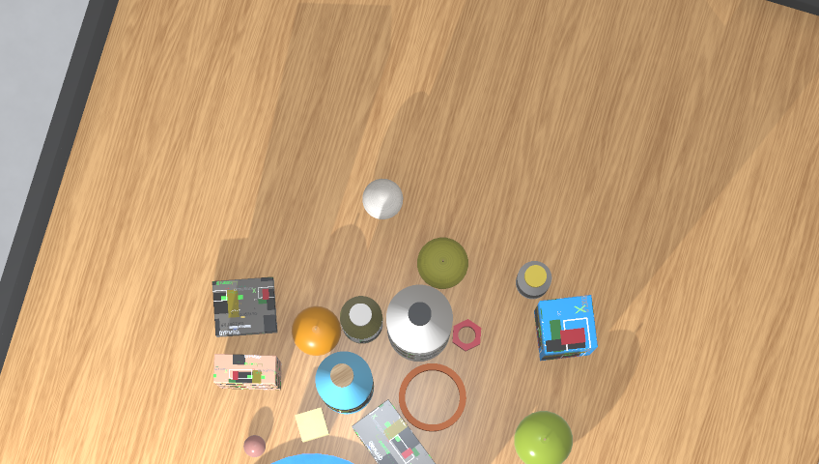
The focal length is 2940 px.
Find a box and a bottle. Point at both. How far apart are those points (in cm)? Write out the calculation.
Box: at (247, 371), depth ≈ 391.3 cm
Bottle: at (419, 322), depth ≈ 378.2 cm
Gap in the image plane ≈ 23.9 cm
Depth gap = 391.3 − 378.2 = 13.1 cm
Distance = √(gap in the image plane² + depth gap²) = √(23.9² + 13.1²) = 27.3 cm
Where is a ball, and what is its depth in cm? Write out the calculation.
Position in the image: (382, 198)
Opposite edges: (362, 199), (402, 199)
Size in the image = 402 − 362 = 40 px
Actual size ≈ 5.5 cm
Depth = focal length × actual size / size in the image = 2940 × 5.5 / 40 = 404.2 cm
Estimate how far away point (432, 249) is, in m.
4.04
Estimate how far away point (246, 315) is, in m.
4.07
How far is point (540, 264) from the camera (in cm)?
402.2
